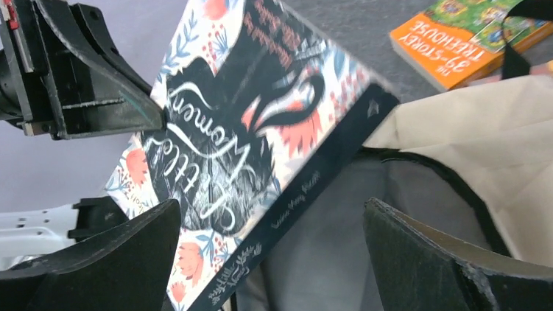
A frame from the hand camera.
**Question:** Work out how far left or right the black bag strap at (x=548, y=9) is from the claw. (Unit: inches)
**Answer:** For the black bag strap at (x=548, y=9): 12 inches right.

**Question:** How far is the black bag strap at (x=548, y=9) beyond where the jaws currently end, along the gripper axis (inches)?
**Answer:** 11 inches.

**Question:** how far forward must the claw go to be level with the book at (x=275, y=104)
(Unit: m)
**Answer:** Approx. 0.05 metres.

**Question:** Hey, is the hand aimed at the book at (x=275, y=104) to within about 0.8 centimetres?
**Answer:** No.

